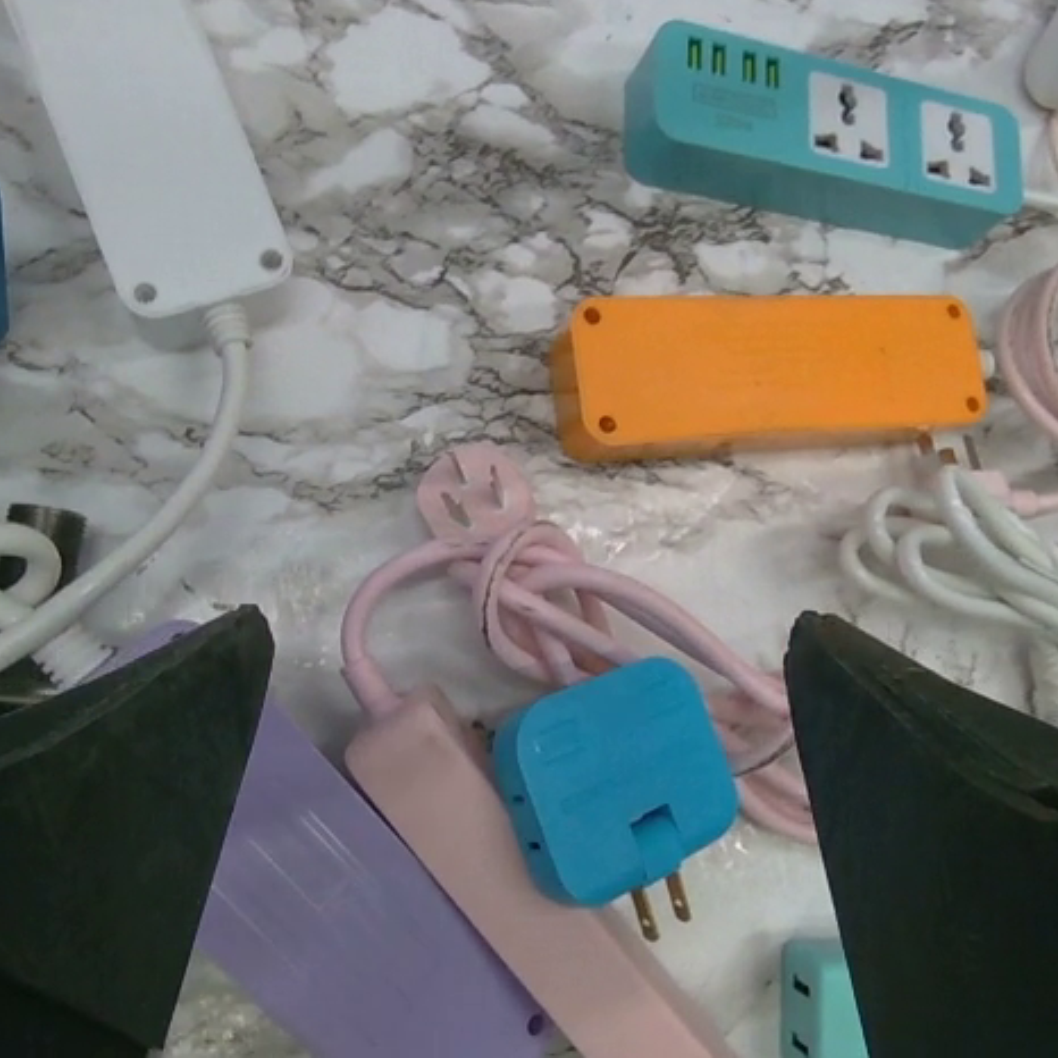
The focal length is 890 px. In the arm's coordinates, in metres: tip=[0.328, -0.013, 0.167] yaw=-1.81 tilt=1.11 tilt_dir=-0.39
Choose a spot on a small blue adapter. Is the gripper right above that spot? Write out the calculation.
Small blue adapter: pixel (616, 784)
Spot straight below the gripper: (418, 676)
Offset right in the image ≈ 0.048 m
Offset up in the image ≈ -0.032 m
Image right, in the arm's axes = (cos(yaw), sin(yaw)) = (cos(-1.81), sin(-1.81)) = (-0.237, -0.972)
Image up, in the arm's axes = (-sin(yaw), cos(yaw)) = (0.972, -0.237)
Move = offset right × image right + offset up × image up = 0.048 × (-0.237, -0.972) + (-0.032) × (0.972, -0.237) = (-0.042, -0.039) m
Goal = tip + move = (0.328, -0.013) + (-0.042, -0.039) = (0.286, -0.052) m
Distance to move = √((-0.042)² + (-0.039)²) = 0.057 m
Lined up (within 0.02 m)? 0.057 ≥ 0.02, so no
